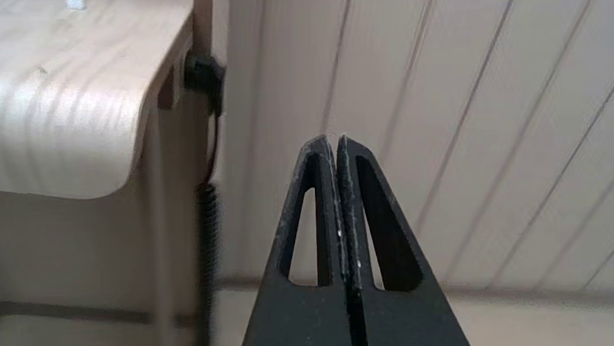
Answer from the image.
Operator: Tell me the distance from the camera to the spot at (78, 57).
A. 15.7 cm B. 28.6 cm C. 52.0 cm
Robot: B
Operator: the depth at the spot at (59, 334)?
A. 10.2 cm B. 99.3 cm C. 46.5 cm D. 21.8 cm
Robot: B
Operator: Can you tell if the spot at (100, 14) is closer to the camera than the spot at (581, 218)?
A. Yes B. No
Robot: A
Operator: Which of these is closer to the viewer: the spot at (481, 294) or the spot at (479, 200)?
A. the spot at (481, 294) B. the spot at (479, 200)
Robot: B
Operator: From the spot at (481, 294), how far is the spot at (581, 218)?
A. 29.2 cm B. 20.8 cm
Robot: A
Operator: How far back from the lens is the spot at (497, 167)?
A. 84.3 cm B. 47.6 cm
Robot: A
